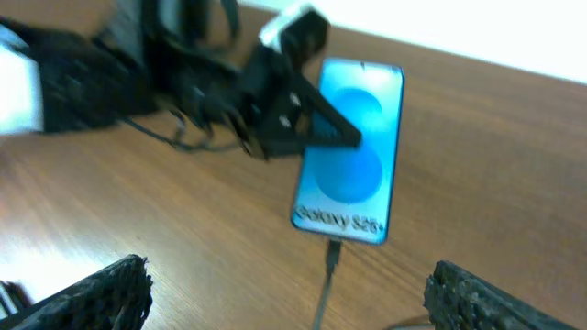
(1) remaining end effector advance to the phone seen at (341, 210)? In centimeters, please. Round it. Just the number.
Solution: 12
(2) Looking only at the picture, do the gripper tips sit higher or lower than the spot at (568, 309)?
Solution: Higher.
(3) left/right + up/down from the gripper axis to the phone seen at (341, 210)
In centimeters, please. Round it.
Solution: 4 to the right / 6 down
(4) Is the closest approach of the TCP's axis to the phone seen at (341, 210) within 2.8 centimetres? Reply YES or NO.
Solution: NO.
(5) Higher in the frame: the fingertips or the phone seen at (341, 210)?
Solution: The phone seen at (341, 210).
